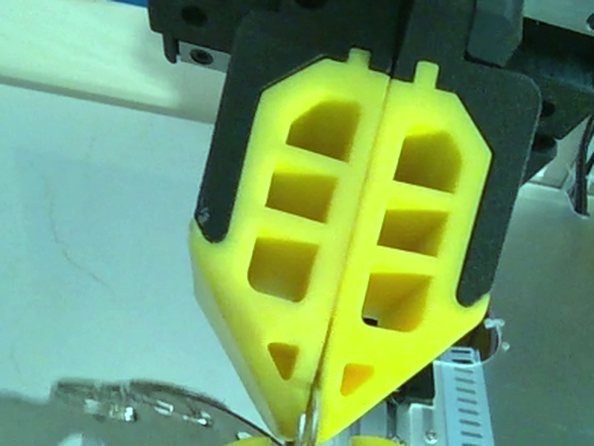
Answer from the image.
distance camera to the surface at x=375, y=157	9.7 cm
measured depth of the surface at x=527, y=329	57.9 cm
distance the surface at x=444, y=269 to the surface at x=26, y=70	83.3 cm
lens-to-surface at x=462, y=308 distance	9.8 cm
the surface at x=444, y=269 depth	9.7 cm
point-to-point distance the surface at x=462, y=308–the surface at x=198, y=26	8.2 cm
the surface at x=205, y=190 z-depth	9.5 cm
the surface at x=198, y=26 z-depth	13.1 cm
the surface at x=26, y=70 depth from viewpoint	80.5 cm
